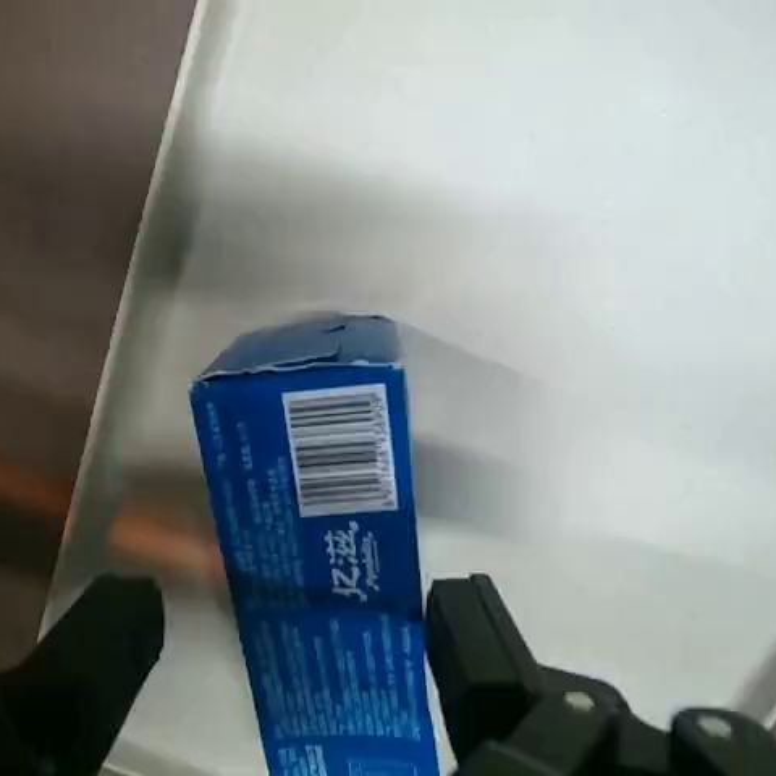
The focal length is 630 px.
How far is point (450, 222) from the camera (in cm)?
19.5
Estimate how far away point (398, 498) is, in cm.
15.9
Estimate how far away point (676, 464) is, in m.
0.210
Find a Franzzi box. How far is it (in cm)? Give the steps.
Pixel: (299, 408)
Edges: (225, 558), (416, 542)
Size in pixels = sqrt((416 - 225)^2 + (558 - 542)^2) = 192 px
True size ≈ 5.1 cm
Distance from the camera = focal length * true size / size in pixels = 630 * 5.1 / 192 = 16.7 cm
